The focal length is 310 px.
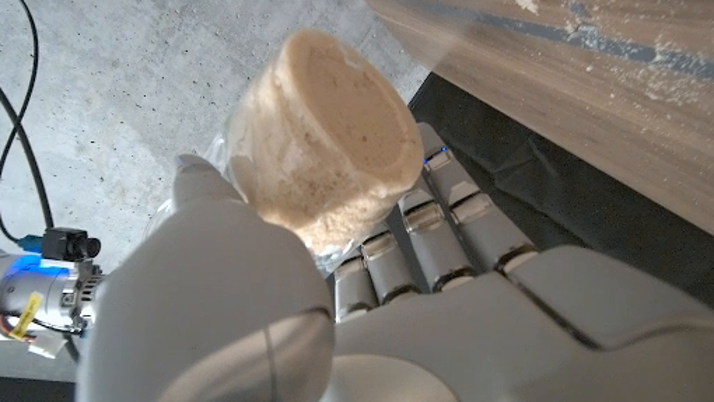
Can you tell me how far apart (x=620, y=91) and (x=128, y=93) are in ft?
2.95

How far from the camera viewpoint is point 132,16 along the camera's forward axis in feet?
2.19

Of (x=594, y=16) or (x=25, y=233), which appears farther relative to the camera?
(x=25, y=233)

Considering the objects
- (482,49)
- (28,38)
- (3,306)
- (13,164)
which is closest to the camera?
(3,306)

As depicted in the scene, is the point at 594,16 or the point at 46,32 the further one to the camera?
the point at 46,32

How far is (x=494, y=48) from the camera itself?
0.40m

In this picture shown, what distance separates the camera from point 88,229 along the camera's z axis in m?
0.86

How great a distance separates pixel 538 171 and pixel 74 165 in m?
1.05

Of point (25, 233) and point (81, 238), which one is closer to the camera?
point (81, 238)

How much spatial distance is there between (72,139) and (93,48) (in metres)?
0.21

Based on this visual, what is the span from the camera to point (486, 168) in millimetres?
630

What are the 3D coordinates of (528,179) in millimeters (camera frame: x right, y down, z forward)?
(297, -32, 551)

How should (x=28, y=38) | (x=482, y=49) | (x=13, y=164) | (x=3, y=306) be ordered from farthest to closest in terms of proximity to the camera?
(x=13, y=164) → (x=28, y=38) → (x=482, y=49) → (x=3, y=306)

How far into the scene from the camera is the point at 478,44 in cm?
43.7

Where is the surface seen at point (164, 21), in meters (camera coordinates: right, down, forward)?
(-0.418, -0.356, 0.686)

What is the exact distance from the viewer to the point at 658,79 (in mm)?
229

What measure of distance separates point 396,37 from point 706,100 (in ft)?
2.30

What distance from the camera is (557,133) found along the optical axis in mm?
474

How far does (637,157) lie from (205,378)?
1.452ft

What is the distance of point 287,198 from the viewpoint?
0.320ft

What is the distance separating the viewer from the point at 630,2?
0.647 feet

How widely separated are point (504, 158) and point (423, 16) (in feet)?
0.92

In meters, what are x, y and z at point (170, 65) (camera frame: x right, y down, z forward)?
(-0.434, -0.288, 0.729)
